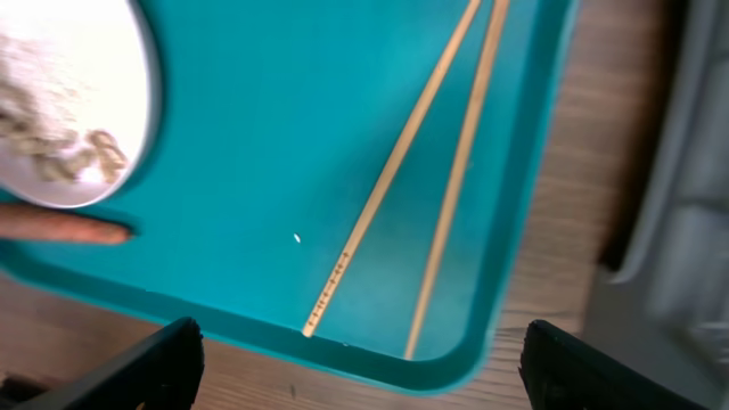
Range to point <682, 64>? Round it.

Point <682, 64> sits about 6 in away.

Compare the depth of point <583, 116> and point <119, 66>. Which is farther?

The more distant is point <119, 66>.

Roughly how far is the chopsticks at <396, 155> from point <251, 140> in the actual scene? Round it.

About 4 in, straight-line.

